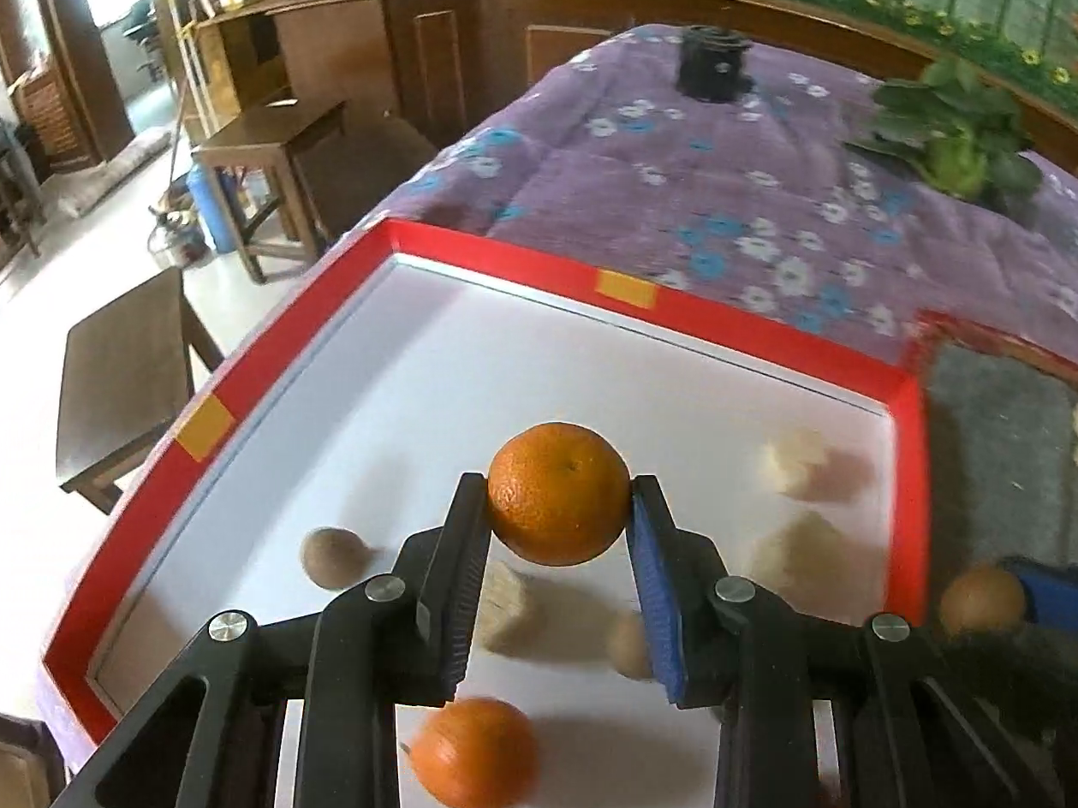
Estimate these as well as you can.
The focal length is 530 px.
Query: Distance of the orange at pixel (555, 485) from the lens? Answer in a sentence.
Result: It's about 10.7 cm away.
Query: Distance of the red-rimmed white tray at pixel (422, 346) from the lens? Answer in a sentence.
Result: It's about 22.5 cm away.
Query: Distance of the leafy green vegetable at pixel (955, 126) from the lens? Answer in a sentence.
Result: It's about 29.3 cm away.
